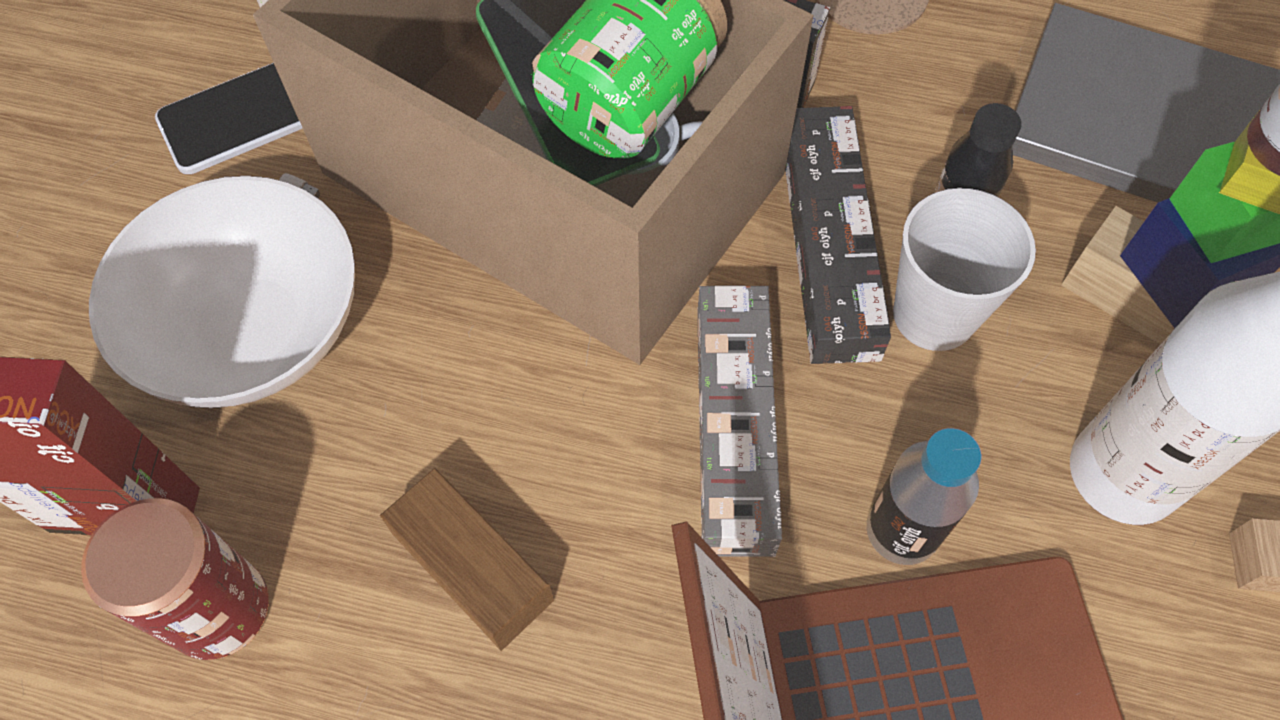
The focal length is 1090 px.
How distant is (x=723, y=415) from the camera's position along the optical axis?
71.6 centimetres

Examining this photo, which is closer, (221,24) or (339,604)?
(339,604)

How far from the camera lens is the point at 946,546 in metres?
0.72

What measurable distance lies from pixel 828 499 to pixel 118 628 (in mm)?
466

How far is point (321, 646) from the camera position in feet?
2.27

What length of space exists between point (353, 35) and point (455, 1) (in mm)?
116

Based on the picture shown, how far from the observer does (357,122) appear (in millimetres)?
739

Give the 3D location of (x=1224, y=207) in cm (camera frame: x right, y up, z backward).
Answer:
(34.9, 9.1, -65.4)

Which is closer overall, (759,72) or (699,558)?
(699,558)

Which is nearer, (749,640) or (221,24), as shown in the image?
(749,640)

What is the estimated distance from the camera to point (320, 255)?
31.35 inches

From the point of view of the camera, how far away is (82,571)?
591 millimetres

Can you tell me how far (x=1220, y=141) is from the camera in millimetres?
838

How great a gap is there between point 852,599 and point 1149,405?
0.21 meters

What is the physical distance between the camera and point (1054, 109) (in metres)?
0.85

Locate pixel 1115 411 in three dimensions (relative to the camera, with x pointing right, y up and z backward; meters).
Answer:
(0.292, -0.032, -0.671)

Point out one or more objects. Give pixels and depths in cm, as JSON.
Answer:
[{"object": "bottle", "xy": [925, 497], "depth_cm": 62.2}, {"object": "block", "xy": [468, 558], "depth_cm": 67.3}]

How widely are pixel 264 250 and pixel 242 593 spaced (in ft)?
0.90
